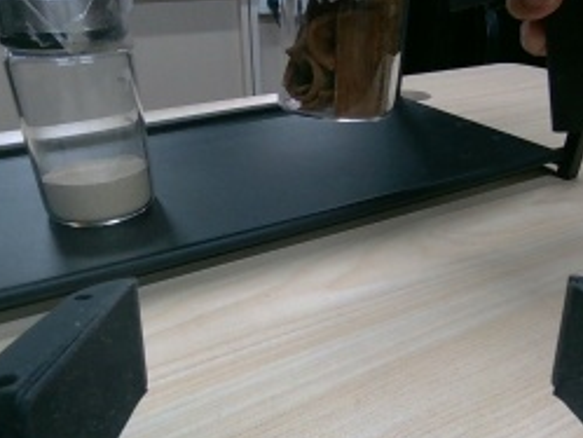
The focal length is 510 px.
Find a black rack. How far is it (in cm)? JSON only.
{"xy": [270, 176], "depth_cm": 31.9}
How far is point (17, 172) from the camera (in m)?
0.326
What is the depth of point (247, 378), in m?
0.184
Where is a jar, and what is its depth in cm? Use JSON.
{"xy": [62, 26], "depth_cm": 21.2}
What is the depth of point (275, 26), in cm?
165.0
